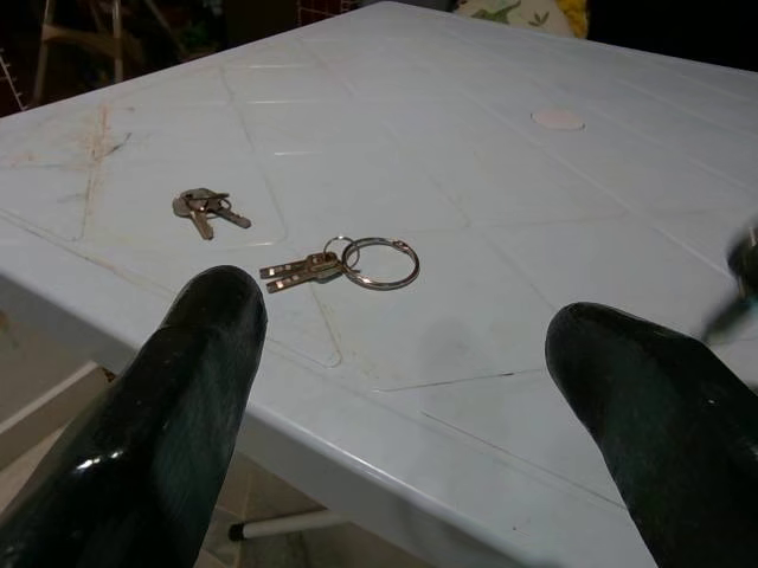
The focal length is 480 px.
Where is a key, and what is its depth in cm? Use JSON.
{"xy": [316, 266], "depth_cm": 24.7}
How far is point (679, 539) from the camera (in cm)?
6.7
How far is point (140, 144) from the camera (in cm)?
35.4
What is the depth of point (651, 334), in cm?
8.0
